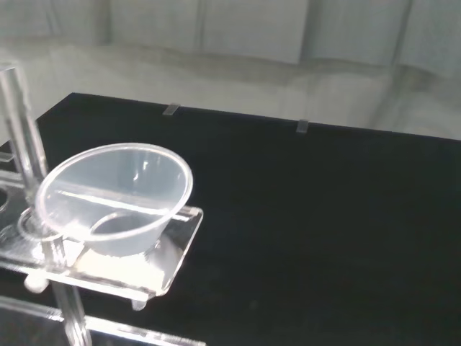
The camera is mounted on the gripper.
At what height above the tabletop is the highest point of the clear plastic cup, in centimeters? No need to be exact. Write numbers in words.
twenty-two centimetres
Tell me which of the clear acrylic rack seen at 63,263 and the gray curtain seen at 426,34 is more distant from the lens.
the gray curtain
